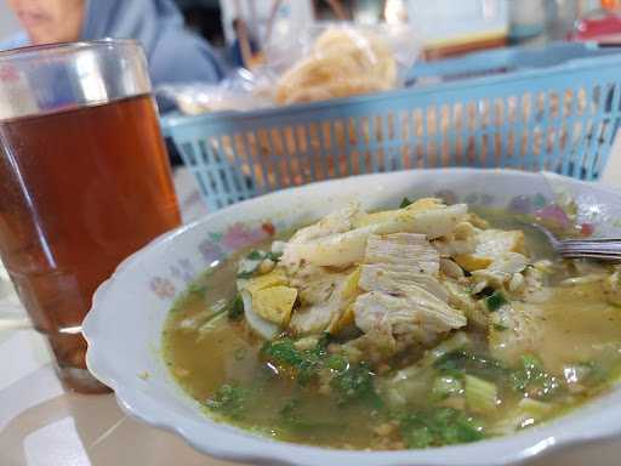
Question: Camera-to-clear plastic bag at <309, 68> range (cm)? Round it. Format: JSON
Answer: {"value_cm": 62}

